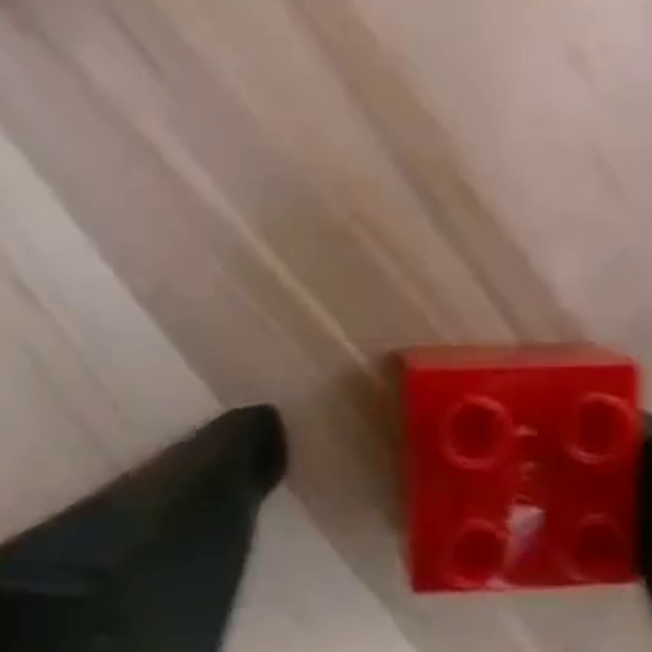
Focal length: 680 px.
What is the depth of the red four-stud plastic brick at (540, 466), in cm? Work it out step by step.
Actual size ≈ 3.1 cm
Edge pixels: (403, 471), (640, 464)
Size in the image = √((640 − 403)² + (471 − 464)²) = 237 px
Depth = focal length × actual size / size in the image = 680 × 3.1 / 237 = 8.9 cm
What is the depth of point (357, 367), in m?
0.099
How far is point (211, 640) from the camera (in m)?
0.084
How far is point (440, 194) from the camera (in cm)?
9.7
